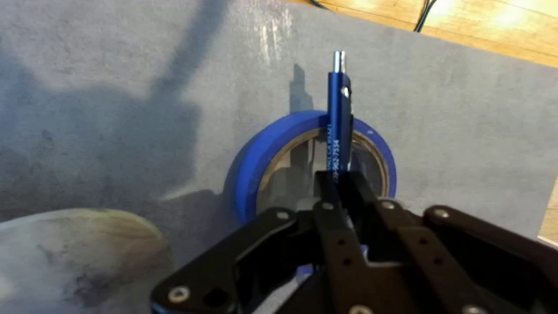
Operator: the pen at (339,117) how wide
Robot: 1.2 centimetres.
